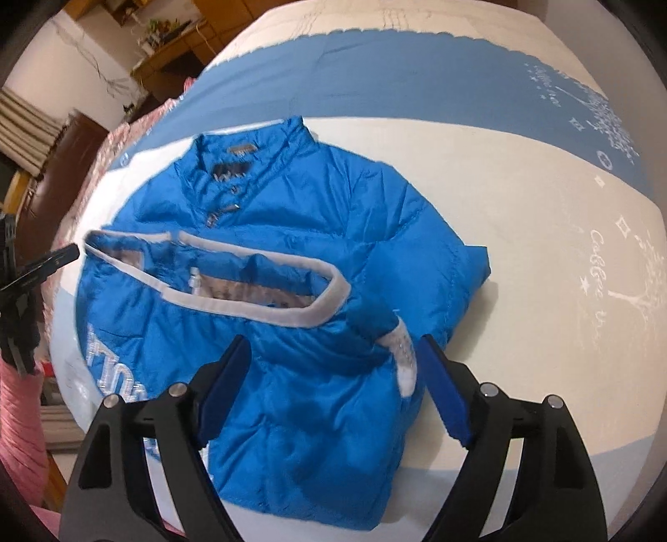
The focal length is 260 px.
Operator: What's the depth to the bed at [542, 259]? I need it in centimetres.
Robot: 17.1 cm
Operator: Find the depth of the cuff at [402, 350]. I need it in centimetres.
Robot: 13.0 cm
